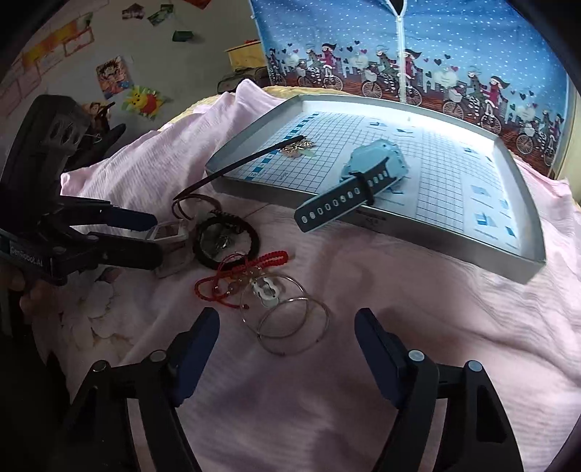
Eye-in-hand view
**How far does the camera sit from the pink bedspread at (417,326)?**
About 111 millimeters.

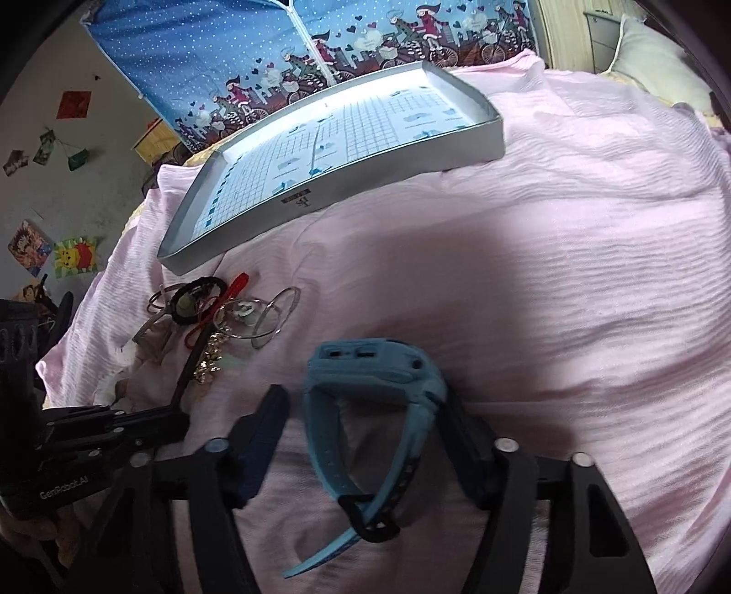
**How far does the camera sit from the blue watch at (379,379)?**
About 88 millimeters.

